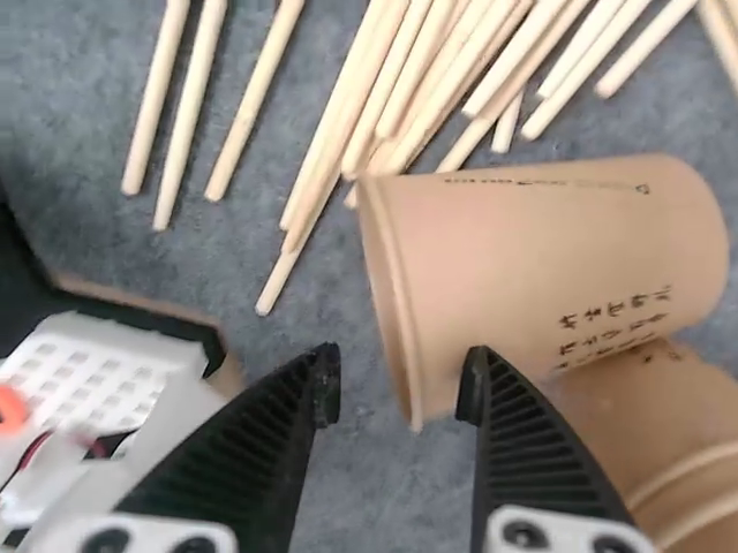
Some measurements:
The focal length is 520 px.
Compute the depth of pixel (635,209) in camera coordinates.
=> I'd say 14cm.
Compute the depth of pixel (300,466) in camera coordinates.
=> I'd say 11cm.
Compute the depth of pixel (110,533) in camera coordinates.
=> I'd say 7cm.
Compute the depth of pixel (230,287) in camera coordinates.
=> I'd say 19cm.
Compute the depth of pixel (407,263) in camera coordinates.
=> I'd say 13cm.
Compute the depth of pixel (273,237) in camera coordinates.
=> I'd say 18cm.
